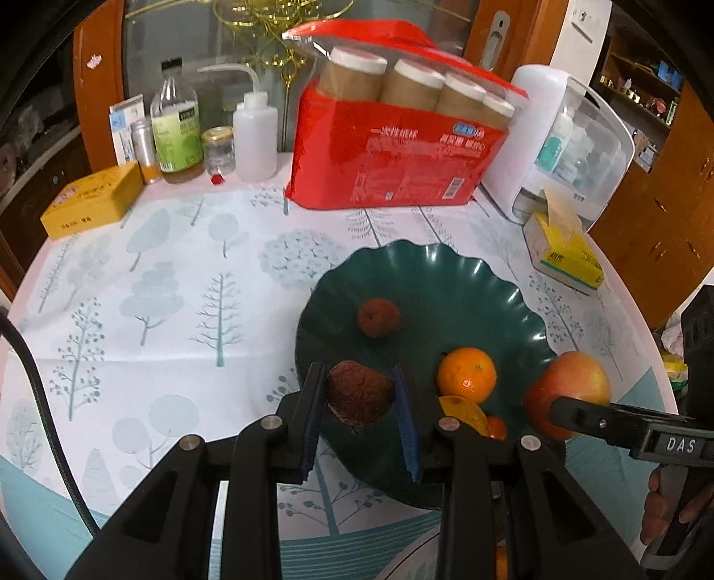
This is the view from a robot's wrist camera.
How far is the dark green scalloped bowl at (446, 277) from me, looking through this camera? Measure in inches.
10.5 in
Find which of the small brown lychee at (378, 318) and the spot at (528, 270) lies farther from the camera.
the spot at (528, 270)
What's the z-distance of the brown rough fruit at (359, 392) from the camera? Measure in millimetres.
106 mm
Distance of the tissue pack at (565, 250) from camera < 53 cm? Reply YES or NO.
YES
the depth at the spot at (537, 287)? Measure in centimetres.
31.1 cm
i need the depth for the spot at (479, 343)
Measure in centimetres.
23.5 cm
